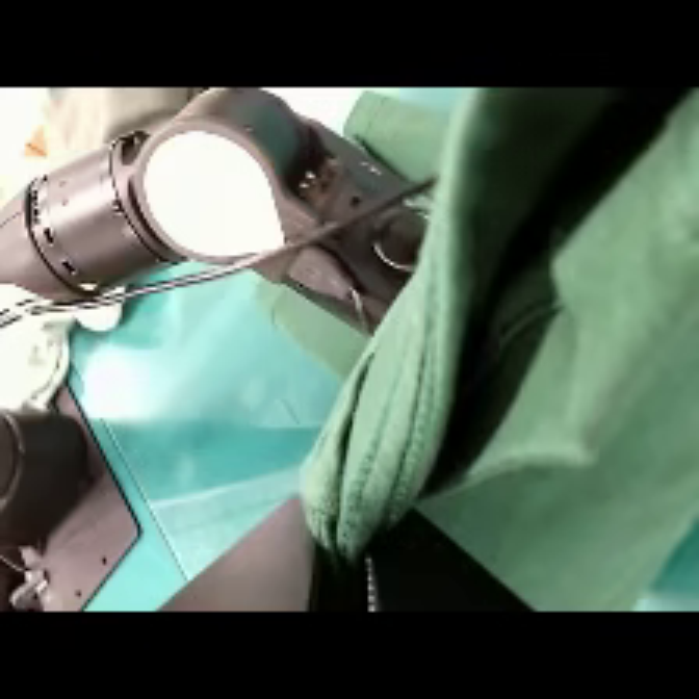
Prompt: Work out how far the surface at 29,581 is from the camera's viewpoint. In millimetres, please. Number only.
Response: 767

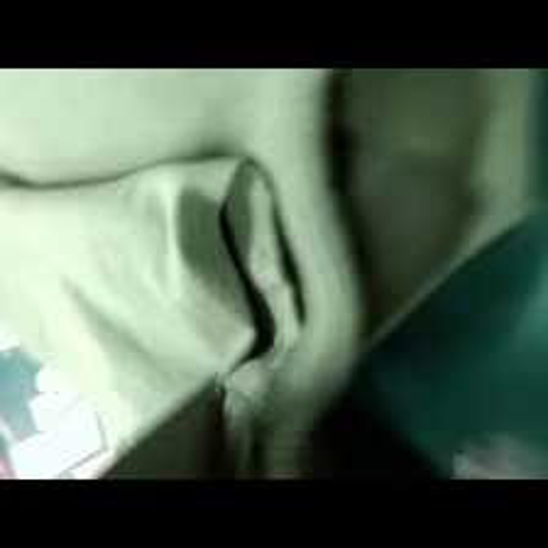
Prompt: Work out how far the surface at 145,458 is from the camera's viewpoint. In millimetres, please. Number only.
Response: 112

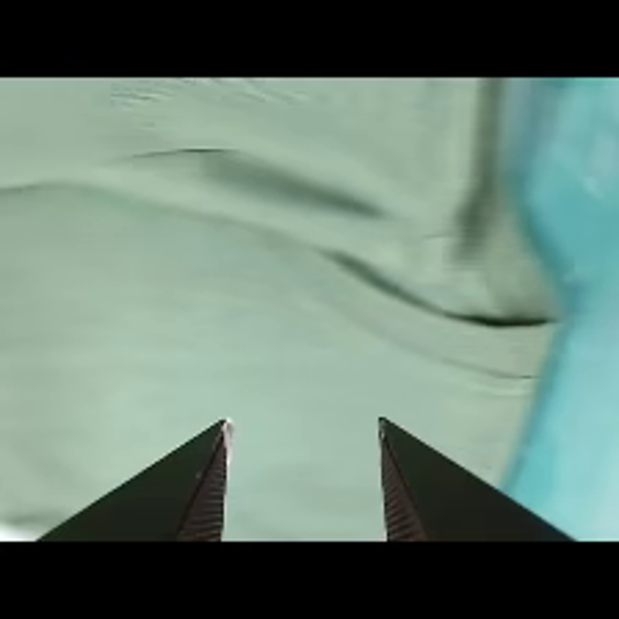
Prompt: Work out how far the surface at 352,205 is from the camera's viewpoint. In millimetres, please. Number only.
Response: 291

